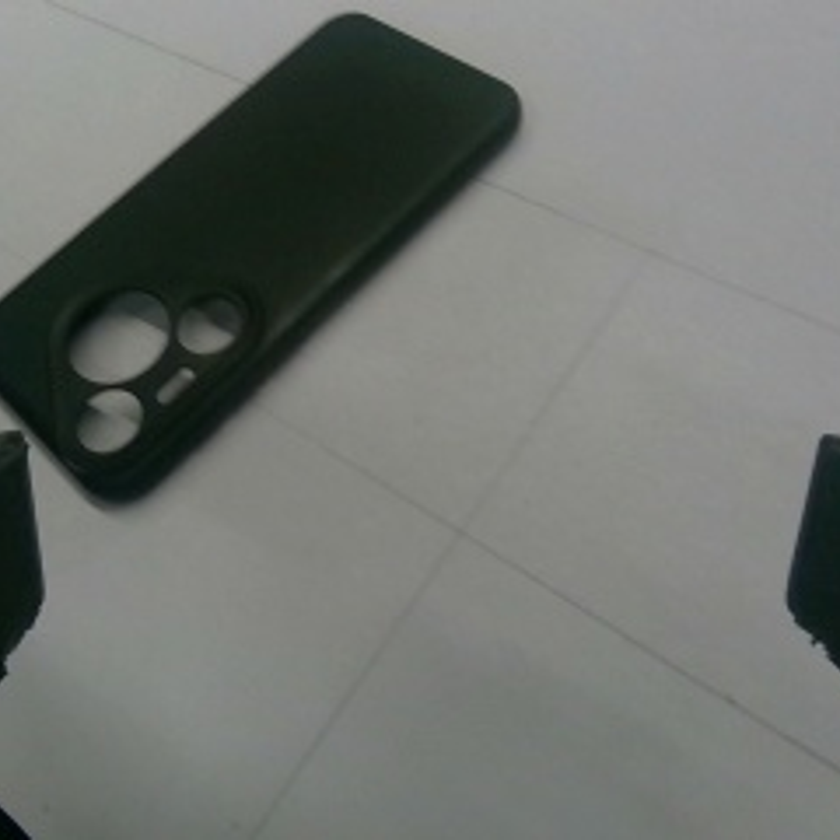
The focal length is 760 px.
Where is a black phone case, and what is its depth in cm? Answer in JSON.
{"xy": [274, 211], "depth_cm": 21.5}
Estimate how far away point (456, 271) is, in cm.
20.9
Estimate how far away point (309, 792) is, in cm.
16.0
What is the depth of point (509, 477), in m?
0.181
